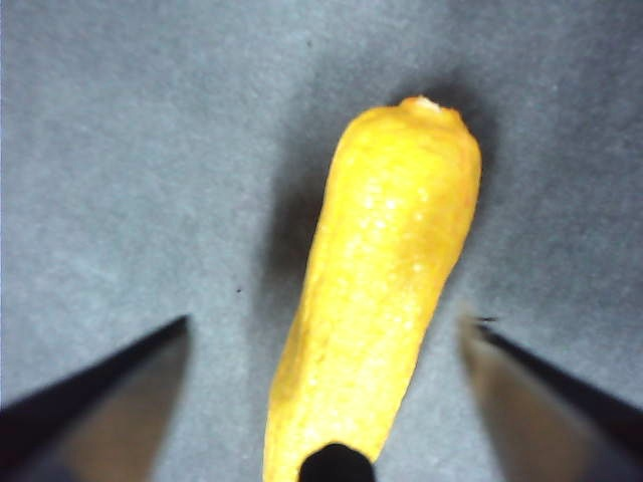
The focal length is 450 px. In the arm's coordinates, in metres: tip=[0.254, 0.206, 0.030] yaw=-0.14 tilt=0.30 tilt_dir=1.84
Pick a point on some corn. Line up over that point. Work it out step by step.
Corn: at (374, 291)
Spot straight below the gripper: (329, 326)
Error right in the image: about 0.013 m
Error up in the image: about 0.014 m
Image right, in the arm's axes = (cos(yaw), sin(yaw)) = (cos(-0.14), sin(-0.14)) = (0.990, -0.140)
Image up, in the arm's axes = (-sin(yaw), cos(yaw)) = (0.140, 0.990)
Move = error right * image right + error up * image up = 0.013 * (0.990, -0.140) + 0.014 * (0.140, 0.990) = (0.015, 0.012) m
Target = tip + move = (0.254, 0.206) + (0.015, 0.012) = (0.269, 0.218) m
Length of the move = sqrt(0.015^2 + 0.012^2) = 0.019 m
Lined up to begin with (within 0.02 m)? 0.019 < 0.02, so yes
